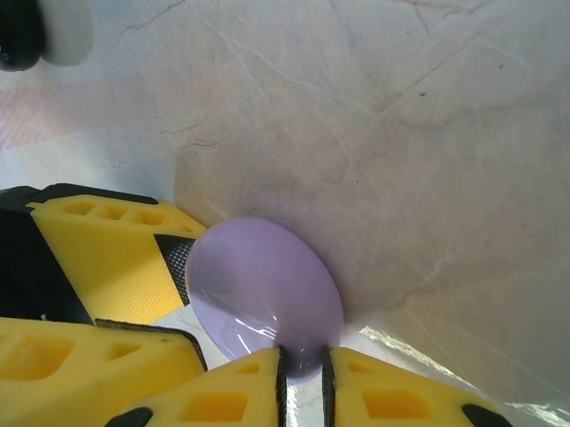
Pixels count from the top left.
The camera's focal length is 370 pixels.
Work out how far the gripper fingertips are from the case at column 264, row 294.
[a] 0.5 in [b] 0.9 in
b
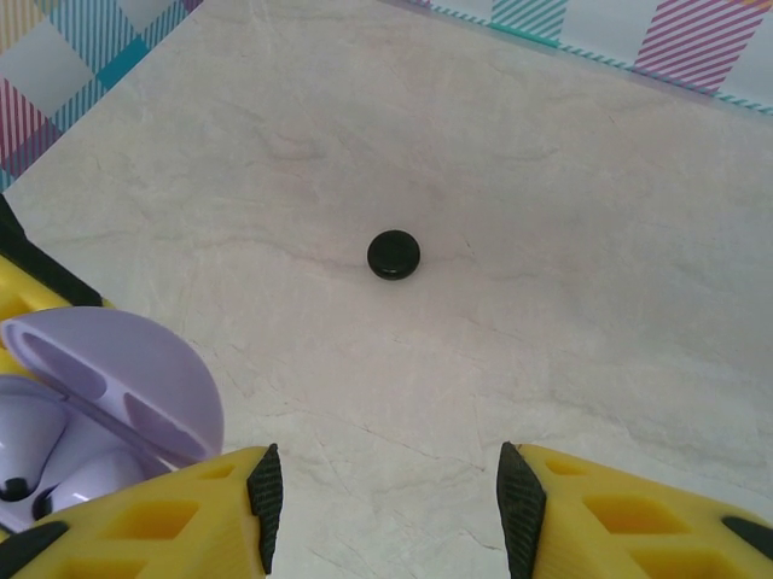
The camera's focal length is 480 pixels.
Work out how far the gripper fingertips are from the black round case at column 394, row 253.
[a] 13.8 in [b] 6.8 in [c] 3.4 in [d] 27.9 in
a
